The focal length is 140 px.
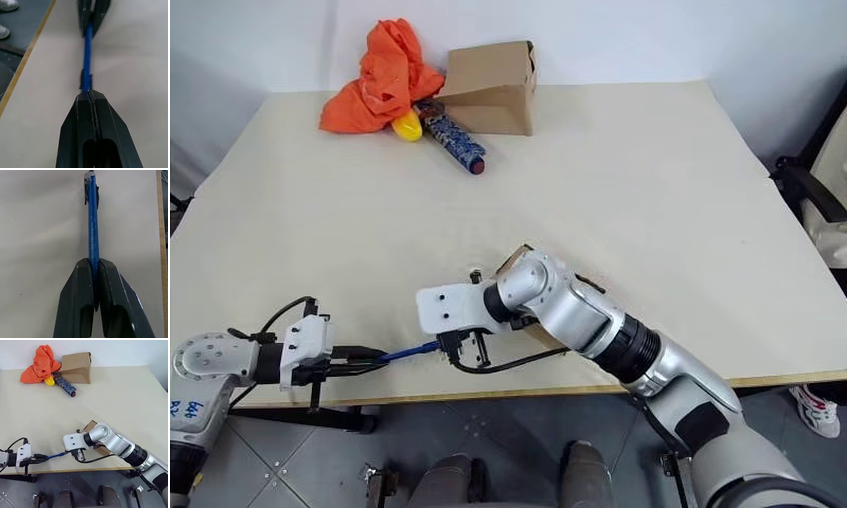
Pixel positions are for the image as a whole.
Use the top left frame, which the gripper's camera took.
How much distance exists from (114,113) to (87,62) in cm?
7.1

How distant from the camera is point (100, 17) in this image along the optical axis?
0.141 meters

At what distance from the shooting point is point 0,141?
11.6 cm

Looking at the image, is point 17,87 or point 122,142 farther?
point 17,87

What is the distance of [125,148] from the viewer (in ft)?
0.187

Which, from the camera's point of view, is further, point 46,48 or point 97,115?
point 46,48

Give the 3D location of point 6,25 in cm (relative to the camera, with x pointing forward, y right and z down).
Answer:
(89.8, -51.6, -38.4)

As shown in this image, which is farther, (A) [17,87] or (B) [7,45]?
(B) [7,45]

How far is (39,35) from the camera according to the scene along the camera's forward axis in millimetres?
158

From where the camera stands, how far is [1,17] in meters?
0.911

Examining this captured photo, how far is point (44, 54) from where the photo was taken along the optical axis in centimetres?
15.1

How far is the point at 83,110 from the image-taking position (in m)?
0.068

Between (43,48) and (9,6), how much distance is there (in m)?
1.031

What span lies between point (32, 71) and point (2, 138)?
67mm

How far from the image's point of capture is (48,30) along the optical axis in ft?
0.530

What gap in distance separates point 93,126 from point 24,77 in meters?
0.105

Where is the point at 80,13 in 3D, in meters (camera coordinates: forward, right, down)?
(0.142, -0.004, -0.073)
